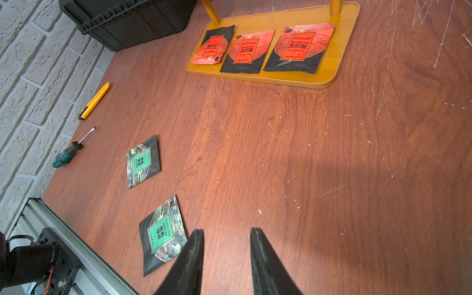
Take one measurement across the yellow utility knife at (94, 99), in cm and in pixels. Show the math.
Physical size ≈ 15.7 cm
Edge pixels: (79, 119), (108, 82)
Size in pixels = √((108 − 79)² + (119 − 82)²) = 47 px
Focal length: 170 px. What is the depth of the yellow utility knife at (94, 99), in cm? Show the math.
Distance = focal length × physical size / size in pixels = 170 × 15.7 / 47 = 56.8 cm
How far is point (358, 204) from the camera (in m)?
0.174
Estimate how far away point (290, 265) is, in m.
0.182
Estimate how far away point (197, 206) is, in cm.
25.5
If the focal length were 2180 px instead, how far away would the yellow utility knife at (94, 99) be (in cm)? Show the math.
Distance = focal length × physical size / size in pixels = 2180 × 15.7 / 47 = 728.2 cm
